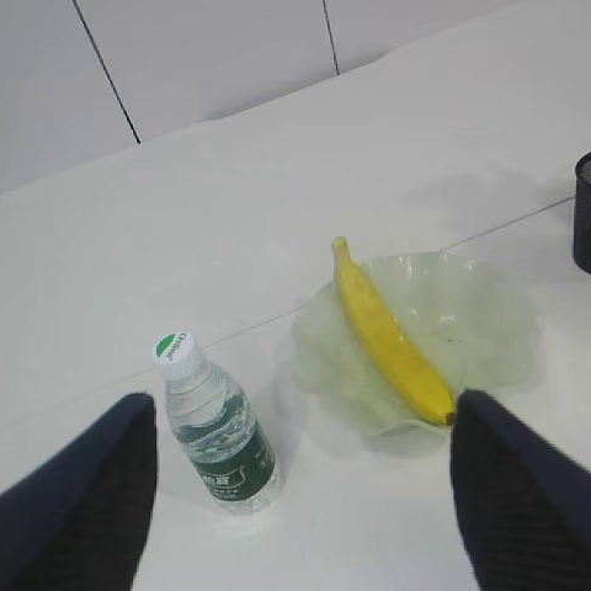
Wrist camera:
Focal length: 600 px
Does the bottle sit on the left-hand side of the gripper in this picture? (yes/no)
Yes.
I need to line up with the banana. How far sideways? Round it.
0.09 m right.
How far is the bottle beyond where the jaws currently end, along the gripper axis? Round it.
0.26 m.
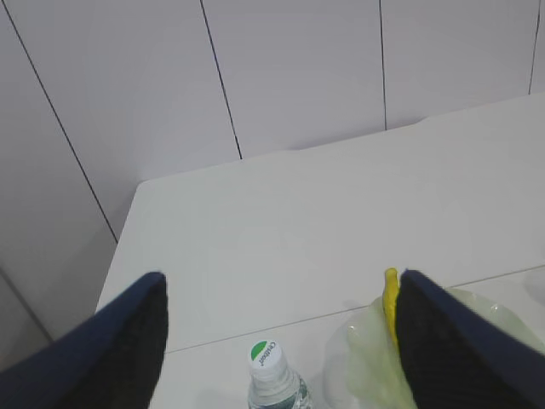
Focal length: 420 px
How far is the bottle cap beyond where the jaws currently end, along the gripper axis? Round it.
0.18 m.
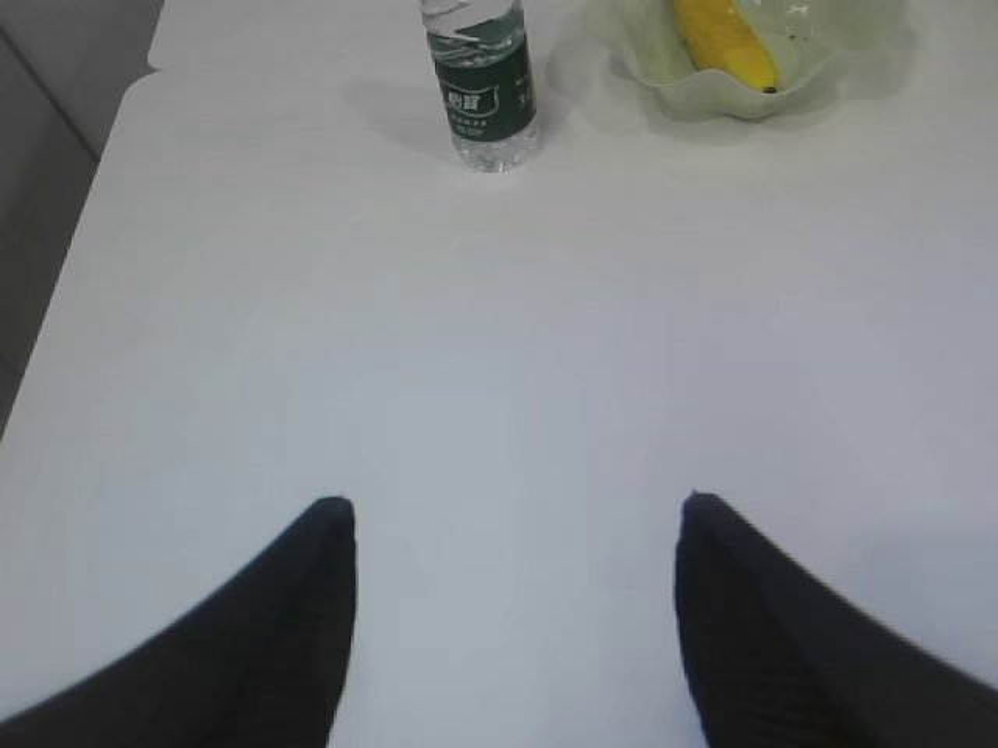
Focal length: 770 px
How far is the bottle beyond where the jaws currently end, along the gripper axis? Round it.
0.37 m.
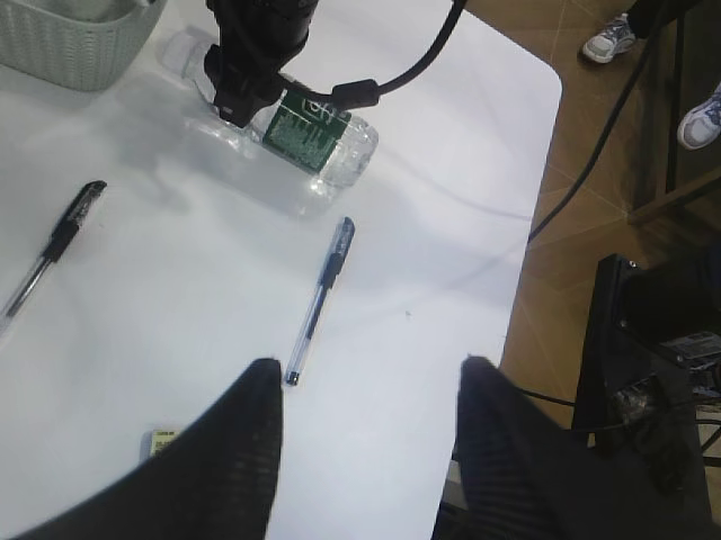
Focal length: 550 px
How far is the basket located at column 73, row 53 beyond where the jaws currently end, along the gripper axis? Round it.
0.30 m.
